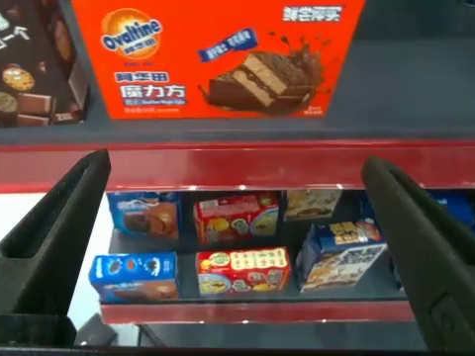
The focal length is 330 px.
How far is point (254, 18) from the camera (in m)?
0.181
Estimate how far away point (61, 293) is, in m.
0.090
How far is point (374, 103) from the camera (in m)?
0.257
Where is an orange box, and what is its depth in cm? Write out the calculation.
Position in the image: (220, 58)
Edge pixels: (91, 59), (343, 59)
Apparent size = 343 - 91 = 252 px
Real size ~ 15.7 cm
Distance = focal length * real size / apparent size = 330 * 15.7 / 252 = 20.6 cm
